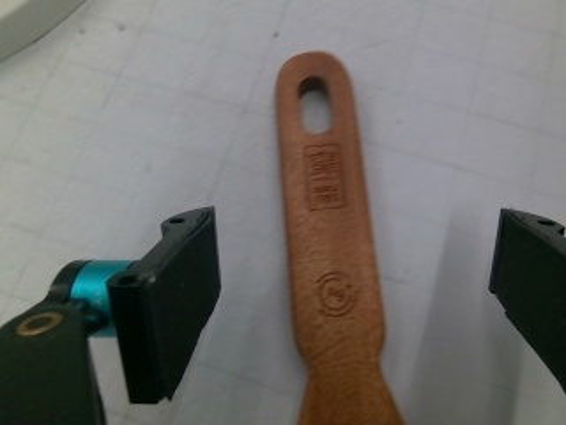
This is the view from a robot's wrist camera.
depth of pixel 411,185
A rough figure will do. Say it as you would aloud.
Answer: Twelve centimetres.
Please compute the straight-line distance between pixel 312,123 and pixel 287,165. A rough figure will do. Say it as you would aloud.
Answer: Two centimetres.
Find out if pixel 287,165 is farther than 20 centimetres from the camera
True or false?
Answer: False.
